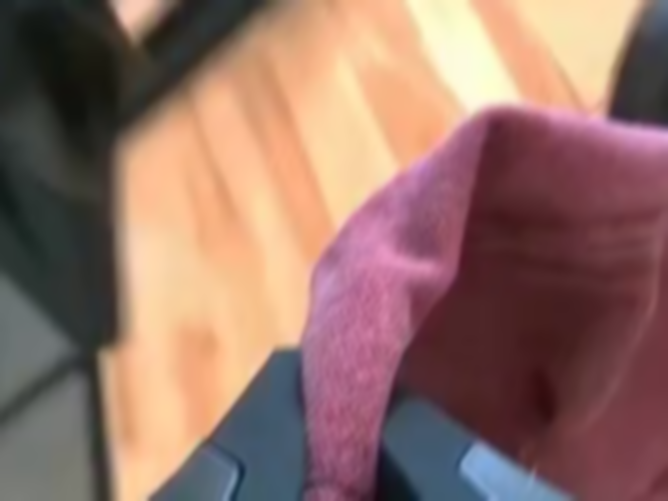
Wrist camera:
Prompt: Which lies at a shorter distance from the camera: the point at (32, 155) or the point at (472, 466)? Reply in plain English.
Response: The point at (472, 466) is nearer the lens.

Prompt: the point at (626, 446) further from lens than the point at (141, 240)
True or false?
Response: False.

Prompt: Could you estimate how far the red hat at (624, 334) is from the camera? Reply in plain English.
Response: About 13.9 cm from the camera.

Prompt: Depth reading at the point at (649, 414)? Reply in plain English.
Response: The depth is 14.7 cm.

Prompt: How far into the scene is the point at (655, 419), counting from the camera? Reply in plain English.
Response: Close to 14.7 cm.

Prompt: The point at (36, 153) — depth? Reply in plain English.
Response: Approximately 15.6 cm.

